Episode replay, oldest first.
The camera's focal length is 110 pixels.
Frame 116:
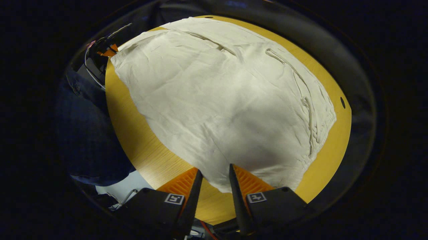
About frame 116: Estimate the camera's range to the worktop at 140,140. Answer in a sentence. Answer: The worktop at 140,140 lies at roughly 14.4cm from the camera.
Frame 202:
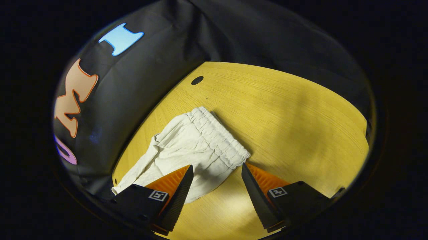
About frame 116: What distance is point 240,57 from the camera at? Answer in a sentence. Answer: Point 240,57 appears at a camera distance of 16.9cm.
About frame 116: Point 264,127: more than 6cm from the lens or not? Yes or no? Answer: yes
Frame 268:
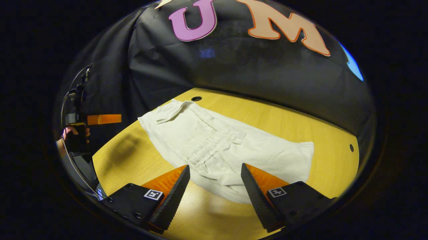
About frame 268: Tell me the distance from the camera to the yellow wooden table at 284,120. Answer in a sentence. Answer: From the lens, the yellow wooden table at 284,120 is about 37.1cm away.
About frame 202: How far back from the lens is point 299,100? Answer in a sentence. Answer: From the look of it, point 299,100 is 14.8cm from the camera.
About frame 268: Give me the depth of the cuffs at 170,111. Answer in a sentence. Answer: The camera sees the cuffs at 170,111 at a depth of 41.6cm.
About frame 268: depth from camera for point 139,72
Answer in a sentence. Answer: Point 139,72 is at a depth of 59.0cm.
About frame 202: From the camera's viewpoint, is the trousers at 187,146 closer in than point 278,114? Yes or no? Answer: no
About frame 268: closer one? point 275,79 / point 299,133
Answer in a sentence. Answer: Of the two, point 275,79 and point 299,133, the one nearest the camera is point 299,133.
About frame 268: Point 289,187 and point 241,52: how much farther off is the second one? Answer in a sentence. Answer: Seen from the camera, point 241,52 lies further off than point 289,187 by about 29.2cm.
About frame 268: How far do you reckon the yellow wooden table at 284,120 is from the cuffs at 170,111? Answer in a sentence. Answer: The distance from the yellow wooden table at 284,120 to the cuffs at 170,111 is 47.3cm.
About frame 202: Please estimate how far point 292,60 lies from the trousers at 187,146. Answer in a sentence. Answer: distance from point 292,60 to the trousers at 187,146 is roughly 66.6cm
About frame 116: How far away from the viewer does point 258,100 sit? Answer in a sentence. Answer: Point 258,100 is at a depth of 15.0cm.
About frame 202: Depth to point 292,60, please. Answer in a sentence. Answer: Point 292,60 lies at roughly 36.2cm from the camera.
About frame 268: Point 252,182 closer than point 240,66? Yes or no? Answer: yes
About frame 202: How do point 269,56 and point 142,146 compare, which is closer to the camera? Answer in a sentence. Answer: Of point 269,56 and point 142,146, the camera is closer to point 142,146.
